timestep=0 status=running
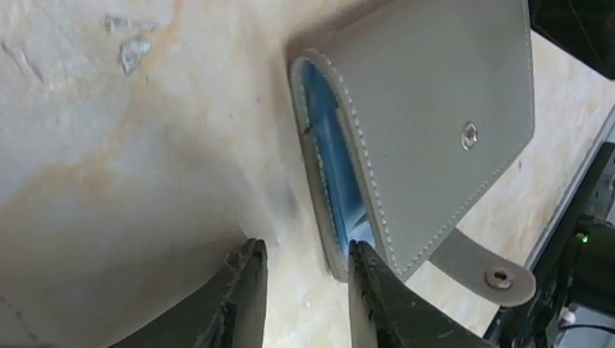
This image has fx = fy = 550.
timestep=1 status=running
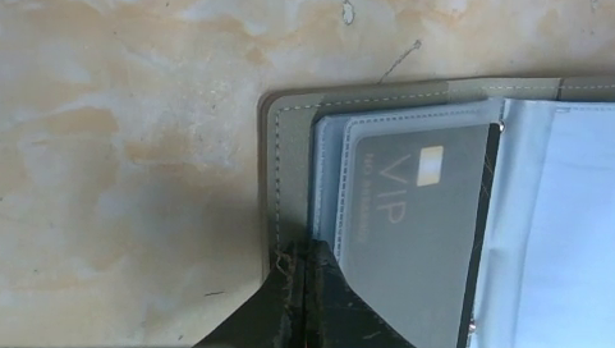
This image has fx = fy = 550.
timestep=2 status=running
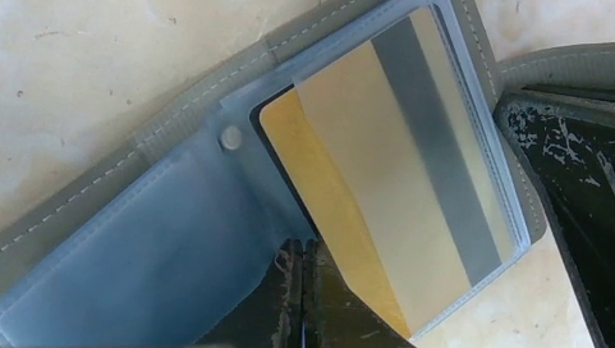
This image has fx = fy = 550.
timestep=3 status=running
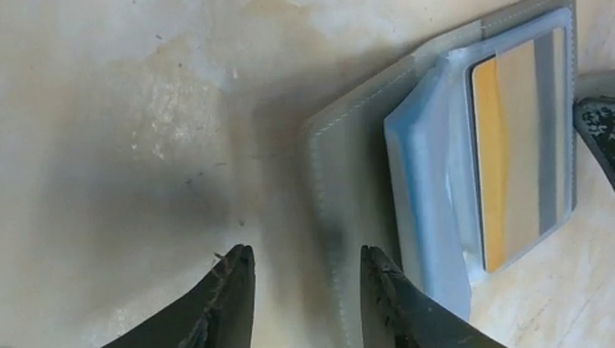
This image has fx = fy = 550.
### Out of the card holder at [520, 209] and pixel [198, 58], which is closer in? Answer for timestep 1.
Pixel [198, 58] is closest.

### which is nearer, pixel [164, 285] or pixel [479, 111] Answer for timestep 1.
That's pixel [164, 285].

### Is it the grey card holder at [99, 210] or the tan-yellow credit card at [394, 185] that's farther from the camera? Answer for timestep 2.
Probably the tan-yellow credit card.

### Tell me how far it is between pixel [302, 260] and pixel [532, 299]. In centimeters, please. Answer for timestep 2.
11.1 centimeters

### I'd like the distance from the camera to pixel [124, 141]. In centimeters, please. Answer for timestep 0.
About 11.4 centimeters from the camera.

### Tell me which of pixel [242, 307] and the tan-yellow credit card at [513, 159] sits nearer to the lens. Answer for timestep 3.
Pixel [242, 307] is closer.

